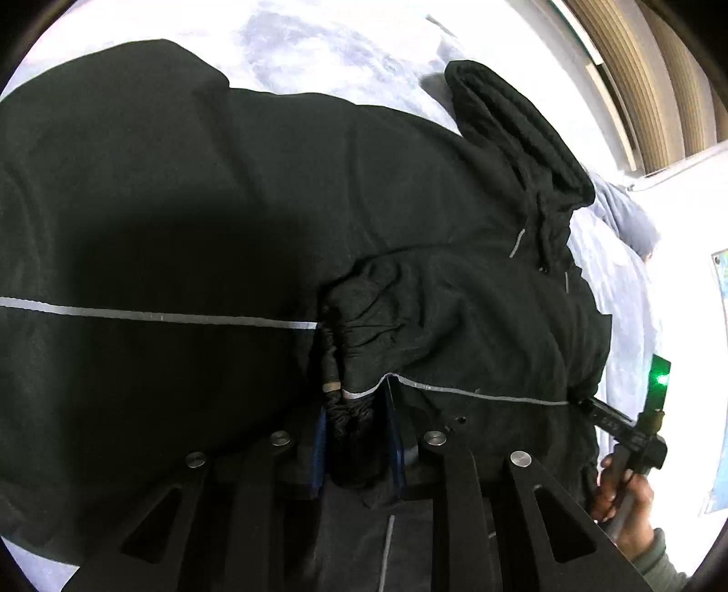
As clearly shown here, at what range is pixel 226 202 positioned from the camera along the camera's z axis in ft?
0.318

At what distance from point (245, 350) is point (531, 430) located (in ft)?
0.665

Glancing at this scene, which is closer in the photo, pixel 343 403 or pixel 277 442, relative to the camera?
pixel 277 442

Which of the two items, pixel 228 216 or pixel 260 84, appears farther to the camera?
pixel 260 84

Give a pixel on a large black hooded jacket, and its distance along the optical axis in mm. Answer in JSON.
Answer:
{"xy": [182, 205], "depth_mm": 87}

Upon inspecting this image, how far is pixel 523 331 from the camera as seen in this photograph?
6.32 inches

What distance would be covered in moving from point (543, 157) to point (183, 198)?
40.2 cm

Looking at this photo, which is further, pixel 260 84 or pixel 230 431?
pixel 260 84

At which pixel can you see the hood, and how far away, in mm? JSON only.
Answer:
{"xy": [514, 132], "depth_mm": 257}

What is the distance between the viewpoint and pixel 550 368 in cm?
17.6

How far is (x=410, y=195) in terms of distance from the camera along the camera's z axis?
145 millimetres

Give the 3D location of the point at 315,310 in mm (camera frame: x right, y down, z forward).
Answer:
(-18, 0, 116)

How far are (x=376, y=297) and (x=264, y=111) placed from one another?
109 millimetres

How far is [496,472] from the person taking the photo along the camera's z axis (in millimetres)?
64

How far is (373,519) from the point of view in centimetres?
10.8

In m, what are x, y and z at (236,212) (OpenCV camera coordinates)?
(-0.048, -0.039, 0.099)

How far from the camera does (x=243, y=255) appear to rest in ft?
0.328

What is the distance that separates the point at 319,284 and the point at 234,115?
9.4 centimetres

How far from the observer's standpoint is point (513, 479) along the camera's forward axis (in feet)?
0.185
